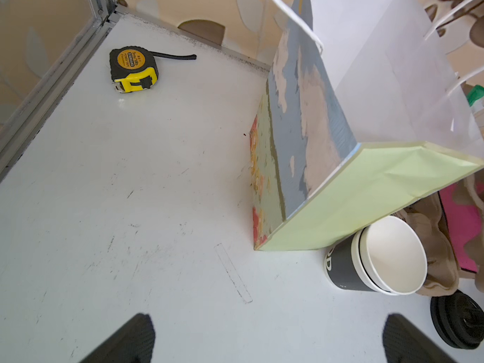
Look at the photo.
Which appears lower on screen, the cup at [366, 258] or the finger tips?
In the picture, the finger tips appear lower than the cup at [366, 258].
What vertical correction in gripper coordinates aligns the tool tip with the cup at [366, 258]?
Shift 104 millimetres down.
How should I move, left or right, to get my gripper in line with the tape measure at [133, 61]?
Left!
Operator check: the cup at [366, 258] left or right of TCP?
Hmm, right.
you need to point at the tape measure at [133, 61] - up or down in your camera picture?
The gripper should go up.
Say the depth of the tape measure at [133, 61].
Around 386 millimetres.
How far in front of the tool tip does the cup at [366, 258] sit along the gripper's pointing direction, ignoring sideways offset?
That'd be 155 millimetres.
